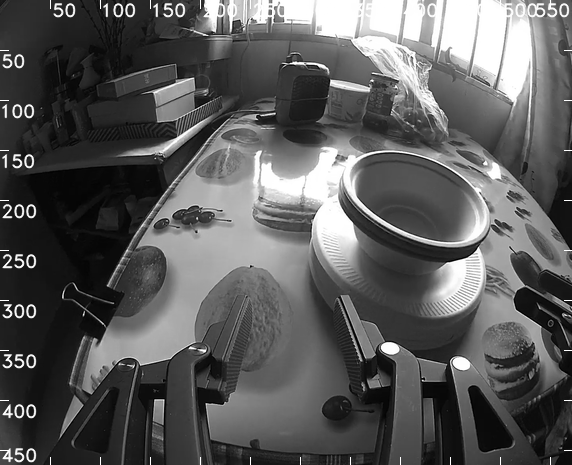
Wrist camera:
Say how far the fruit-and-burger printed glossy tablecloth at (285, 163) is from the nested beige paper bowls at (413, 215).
approx. 201 millimeters
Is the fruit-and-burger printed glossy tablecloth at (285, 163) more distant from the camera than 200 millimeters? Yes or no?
yes
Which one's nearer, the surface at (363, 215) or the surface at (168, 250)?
the surface at (363, 215)
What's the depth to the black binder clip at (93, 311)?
approx. 162 millimeters
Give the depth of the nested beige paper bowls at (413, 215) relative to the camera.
approx. 219 millimeters
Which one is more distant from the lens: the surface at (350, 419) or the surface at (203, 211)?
the surface at (203, 211)
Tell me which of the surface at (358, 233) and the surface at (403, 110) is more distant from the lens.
the surface at (403, 110)
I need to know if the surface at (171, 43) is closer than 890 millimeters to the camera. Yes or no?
yes
